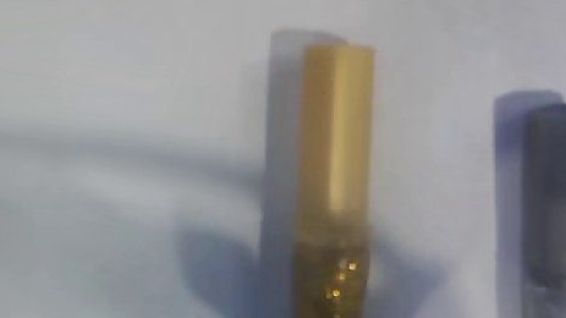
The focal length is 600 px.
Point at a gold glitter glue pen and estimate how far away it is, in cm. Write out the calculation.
Location: (330, 244)
Endpoints: (295, 302), (362, 303)
Size in the image = sqrt((362 - 295)^2 + (303 - 302)^2) = 67 px
True size: about 1.2 cm
Distance from the camera = focal length * true size / size in the image = 600 * 1.2 / 67 = 10.7 cm
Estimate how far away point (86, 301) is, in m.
0.113
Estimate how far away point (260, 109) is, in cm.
10.6
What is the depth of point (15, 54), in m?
0.099
